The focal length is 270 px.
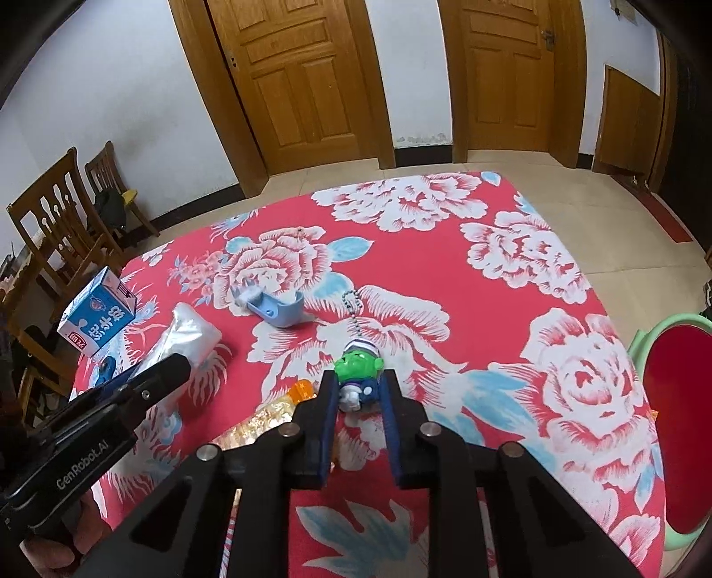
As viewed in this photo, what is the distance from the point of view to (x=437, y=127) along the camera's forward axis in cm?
125.6

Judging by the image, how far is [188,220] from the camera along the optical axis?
1.691 meters

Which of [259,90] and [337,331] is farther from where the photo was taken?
[259,90]

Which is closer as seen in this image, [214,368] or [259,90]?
[214,368]

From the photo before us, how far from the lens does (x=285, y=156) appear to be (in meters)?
1.632

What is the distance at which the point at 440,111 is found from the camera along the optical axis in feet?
3.846

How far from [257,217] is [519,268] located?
27.8 cm

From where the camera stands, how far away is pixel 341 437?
0.439 feet

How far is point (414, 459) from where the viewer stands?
0.069 meters

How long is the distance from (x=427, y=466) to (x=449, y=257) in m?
0.163

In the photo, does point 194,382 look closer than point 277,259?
Yes

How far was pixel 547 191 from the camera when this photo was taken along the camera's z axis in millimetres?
1131

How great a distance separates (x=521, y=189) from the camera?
3.829ft

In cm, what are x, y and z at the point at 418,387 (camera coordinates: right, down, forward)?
(3.4, 4.3, 14.3)

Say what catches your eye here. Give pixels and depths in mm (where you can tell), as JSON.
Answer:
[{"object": "red liner", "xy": [676, 422]}, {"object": "green-headed figure keychain", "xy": [356, 367], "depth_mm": 132}]

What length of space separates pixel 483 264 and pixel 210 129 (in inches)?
68.59

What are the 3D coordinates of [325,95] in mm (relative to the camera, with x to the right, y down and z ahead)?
(-192, -1294, 1271)

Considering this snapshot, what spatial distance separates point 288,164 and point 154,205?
3.623 ft
